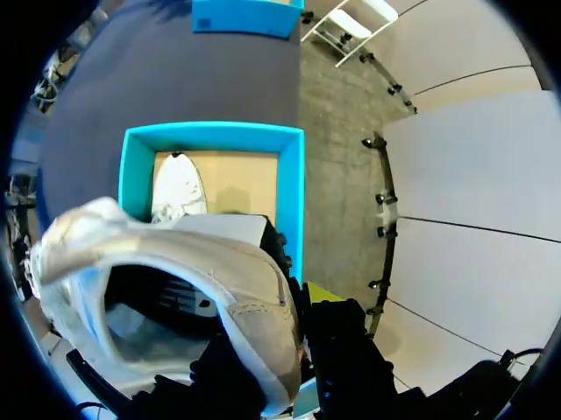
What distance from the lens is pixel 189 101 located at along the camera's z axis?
324 millimetres

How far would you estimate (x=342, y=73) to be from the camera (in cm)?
131.2

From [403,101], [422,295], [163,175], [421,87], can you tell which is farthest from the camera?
[403,101]

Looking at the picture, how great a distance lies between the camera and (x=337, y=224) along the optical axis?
1.39 metres

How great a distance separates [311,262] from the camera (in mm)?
1340

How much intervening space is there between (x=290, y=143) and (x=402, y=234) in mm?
1523

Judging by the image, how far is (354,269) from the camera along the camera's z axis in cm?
149.7

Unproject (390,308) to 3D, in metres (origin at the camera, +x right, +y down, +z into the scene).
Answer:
(0.984, 0.938, 1.499)

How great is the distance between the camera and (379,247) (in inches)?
62.32

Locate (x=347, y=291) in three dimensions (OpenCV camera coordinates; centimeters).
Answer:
(48.8, 68.1, 149.5)

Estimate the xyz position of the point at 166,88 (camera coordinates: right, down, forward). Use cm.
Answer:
(-31.4, -31.5, 29.3)

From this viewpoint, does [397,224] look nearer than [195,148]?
No

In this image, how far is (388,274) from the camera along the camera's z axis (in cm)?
159.8

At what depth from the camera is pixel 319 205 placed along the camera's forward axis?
1328 mm

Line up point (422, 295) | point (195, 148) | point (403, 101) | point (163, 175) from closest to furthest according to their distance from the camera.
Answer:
point (163, 175)
point (195, 148)
point (422, 295)
point (403, 101)

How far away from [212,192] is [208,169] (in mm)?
50

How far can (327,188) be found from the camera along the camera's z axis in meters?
1.34

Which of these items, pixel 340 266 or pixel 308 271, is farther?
pixel 340 266

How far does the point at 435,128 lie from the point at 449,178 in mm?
366

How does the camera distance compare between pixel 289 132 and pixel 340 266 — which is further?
pixel 340 266

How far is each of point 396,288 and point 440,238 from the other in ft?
2.21

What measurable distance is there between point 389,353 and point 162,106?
8.027 ft

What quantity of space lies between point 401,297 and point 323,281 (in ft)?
2.68
